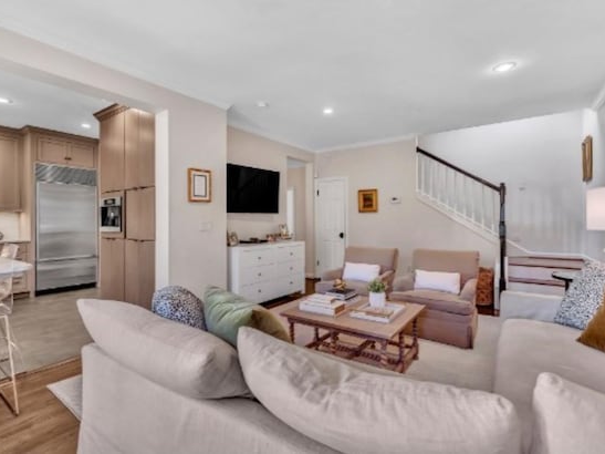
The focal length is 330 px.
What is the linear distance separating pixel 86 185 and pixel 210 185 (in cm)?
303

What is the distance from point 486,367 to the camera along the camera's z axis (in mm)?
2655

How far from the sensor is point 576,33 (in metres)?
2.52

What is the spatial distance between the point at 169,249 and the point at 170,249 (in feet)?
0.04

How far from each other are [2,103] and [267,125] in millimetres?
3169

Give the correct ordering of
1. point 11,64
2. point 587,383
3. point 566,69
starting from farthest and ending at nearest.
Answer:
1. point 566,69
2. point 11,64
3. point 587,383

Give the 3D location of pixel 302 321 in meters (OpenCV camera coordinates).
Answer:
(0.00, 0.73, 2.54)

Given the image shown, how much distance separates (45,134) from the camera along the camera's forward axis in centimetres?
475

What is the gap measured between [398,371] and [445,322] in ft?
2.91

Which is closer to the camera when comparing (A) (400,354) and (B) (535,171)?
(A) (400,354)

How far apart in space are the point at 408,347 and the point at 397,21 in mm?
2532

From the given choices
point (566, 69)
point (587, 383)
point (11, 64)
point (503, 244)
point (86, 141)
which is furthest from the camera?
point (86, 141)

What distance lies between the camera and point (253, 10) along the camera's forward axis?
6.98ft

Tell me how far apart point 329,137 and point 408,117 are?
1399 mm

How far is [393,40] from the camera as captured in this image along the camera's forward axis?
2.53 metres

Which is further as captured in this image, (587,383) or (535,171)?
(535,171)

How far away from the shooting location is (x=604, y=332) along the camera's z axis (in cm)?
174

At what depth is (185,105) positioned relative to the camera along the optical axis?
3333 millimetres

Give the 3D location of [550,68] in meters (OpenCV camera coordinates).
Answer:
(2.23, -1.44, 3.09)

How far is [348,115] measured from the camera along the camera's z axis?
4.36 metres

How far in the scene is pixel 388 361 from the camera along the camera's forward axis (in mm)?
2555

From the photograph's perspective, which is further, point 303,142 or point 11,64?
point 303,142

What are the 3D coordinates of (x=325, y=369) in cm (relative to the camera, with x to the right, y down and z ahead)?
(6, 40, 93)
